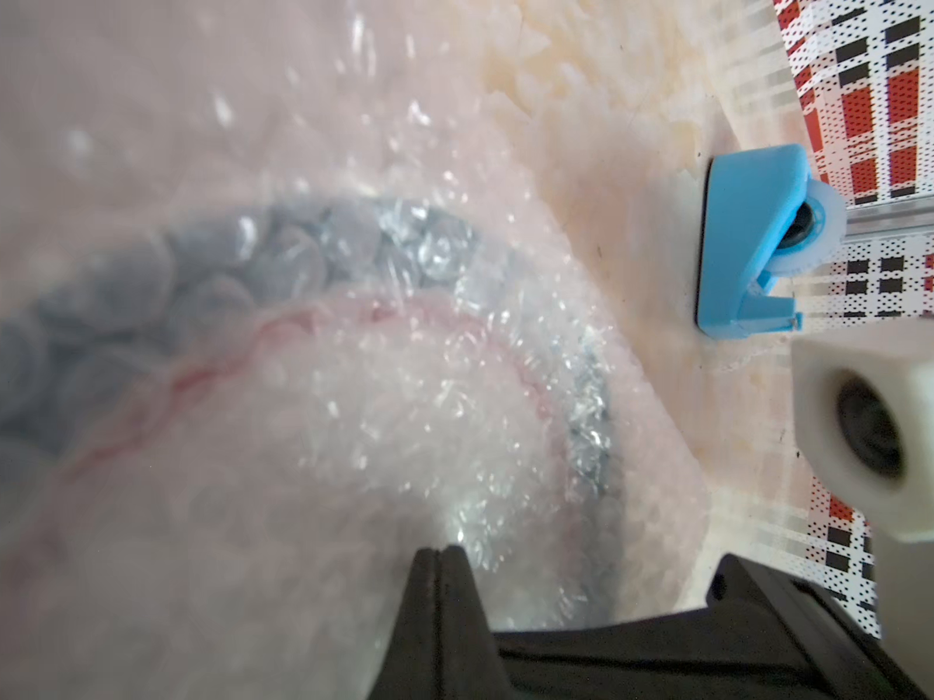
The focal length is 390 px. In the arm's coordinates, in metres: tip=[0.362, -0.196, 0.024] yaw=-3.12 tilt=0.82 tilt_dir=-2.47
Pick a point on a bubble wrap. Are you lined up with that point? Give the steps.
Bubble wrap: at (257, 356)
Spot straight below the gripper: (410, 552)
Gap right in the picture ≈ -0.038 m
Gap up in the picture ≈ 0.050 m
Picture right, in the arm's axes = (cos(yaw), sin(yaw)) = (cos(-3.12), sin(-3.12)) = (-1.000, -0.022)
Picture up, in the arm's axes = (-sin(yaw), cos(yaw)) = (0.022, -1.000)
Move = gap right · picture right + gap up · picture up = -0.038 · (-1.000, -0.022) + 0.050 · (0.022, -1.000) = (0.039, -0.049) m
Target = tip + move = (0.362, -0.196) + (0.039, -0.049) = (0.401, -0.245) m
Length of the move = √(0.039² + (-0.049)²) = 0.063 m
Lined up (within 0.02 m)? 0.063 ≥ 0.02, so no
